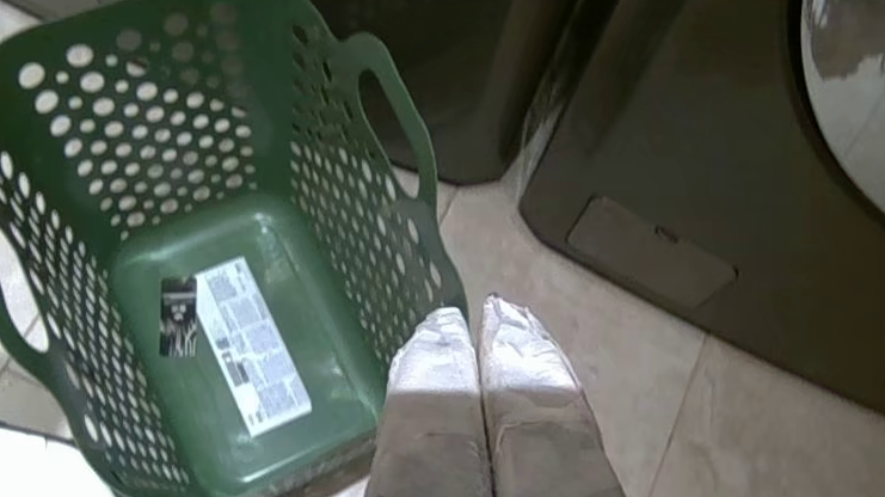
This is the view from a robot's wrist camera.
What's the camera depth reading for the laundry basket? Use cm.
83.8

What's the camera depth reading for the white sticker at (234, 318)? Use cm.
86.0

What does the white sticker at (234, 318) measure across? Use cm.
7.3

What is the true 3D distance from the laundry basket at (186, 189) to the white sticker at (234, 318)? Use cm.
14.9

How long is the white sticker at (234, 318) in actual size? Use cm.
19.8

